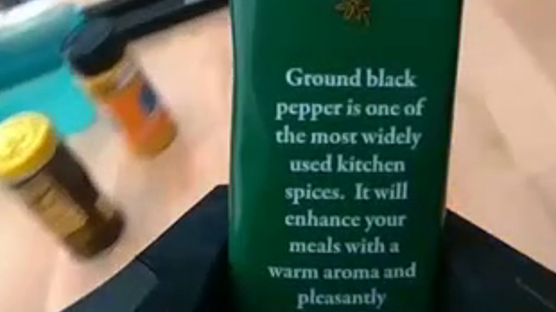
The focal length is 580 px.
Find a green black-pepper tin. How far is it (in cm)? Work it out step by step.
Pixel: (347, 95)
Edges: (232, 134), (449, 134)
Apparent size = 449 - 232 = 217 px
Physical size ~ 2.7 cm
Distance from the camera = focal length * physical size / apparent size = 580 * 2.7 / 217 = 7.2 cm
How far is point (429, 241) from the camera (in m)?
0.073
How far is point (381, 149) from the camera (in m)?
0.071
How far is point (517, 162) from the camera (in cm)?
36.1
